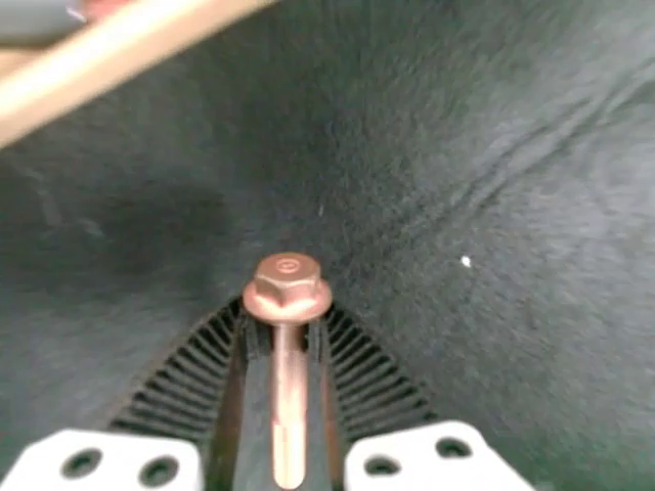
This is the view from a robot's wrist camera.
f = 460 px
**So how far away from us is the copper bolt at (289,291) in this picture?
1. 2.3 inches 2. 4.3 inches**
2

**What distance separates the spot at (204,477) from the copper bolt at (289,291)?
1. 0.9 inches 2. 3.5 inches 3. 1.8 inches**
3

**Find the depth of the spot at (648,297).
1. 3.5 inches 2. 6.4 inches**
2

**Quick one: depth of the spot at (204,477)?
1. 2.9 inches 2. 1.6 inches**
1

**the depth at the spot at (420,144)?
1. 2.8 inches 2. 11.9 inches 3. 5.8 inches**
3

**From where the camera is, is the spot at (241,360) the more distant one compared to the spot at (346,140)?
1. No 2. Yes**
1

